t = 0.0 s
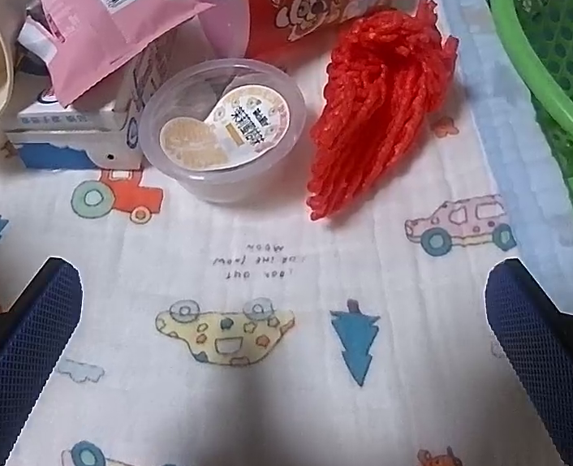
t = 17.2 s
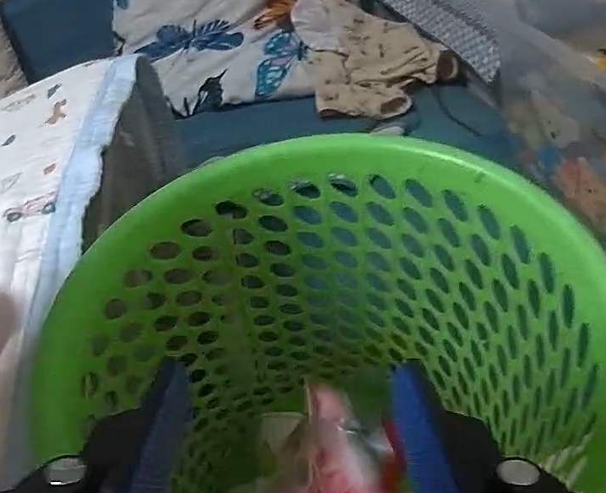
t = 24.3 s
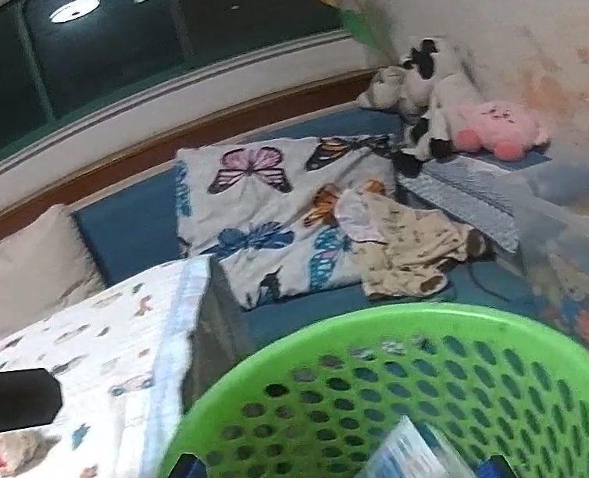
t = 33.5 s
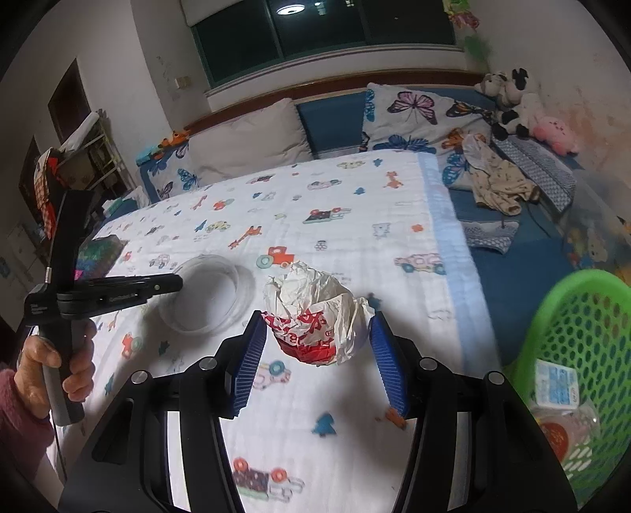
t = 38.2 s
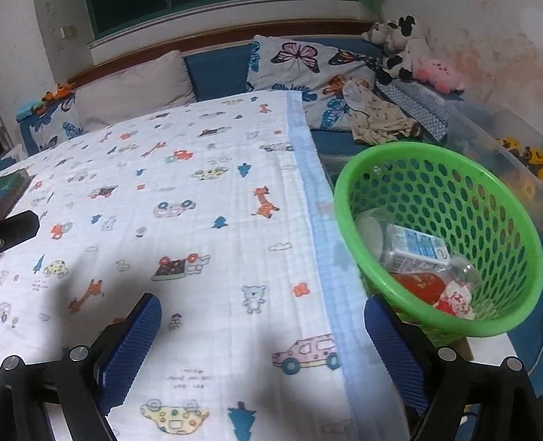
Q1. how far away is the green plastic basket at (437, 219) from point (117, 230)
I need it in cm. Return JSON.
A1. {"estimate_cm": 45.4}

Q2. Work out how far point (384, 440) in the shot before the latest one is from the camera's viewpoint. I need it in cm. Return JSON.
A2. {"estimate_cm": 11.3}

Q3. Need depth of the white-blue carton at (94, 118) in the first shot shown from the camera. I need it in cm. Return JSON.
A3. {"estimate_cm": 19.4}

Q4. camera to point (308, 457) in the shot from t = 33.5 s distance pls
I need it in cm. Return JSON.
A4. {"estimate_cm": 11.5}

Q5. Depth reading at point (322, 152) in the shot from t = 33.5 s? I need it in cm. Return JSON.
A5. {"estimate_cm": 108.4}

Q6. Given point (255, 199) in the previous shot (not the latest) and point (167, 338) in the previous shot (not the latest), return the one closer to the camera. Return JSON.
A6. {"estimate": "point (167, 338) in the previous shot (not the latest)"}

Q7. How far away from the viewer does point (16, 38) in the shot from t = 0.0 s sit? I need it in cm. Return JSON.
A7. {"estimate_cm": 18.9}

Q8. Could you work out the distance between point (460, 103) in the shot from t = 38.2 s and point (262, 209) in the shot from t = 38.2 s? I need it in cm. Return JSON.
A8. {"estimate_cm": 77.6}

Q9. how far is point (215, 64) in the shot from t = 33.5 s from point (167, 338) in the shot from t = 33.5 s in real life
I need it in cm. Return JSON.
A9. {"estimate_cm": 222.3}

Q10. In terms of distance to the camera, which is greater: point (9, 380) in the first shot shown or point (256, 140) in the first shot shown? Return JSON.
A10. {"estimate": "point (256, 140) in the first shot shown"}

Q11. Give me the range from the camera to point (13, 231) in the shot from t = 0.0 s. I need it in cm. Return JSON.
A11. {"estimate_cm": 20.9}

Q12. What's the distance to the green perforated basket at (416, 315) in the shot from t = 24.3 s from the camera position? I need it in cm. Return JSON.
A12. {"estimate_cm": 33.0}

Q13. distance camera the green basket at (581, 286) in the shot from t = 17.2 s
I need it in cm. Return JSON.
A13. {"estimate_cm": 22.3}

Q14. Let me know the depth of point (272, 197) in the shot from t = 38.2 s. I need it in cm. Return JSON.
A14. {"estimate_cm": 29.8}

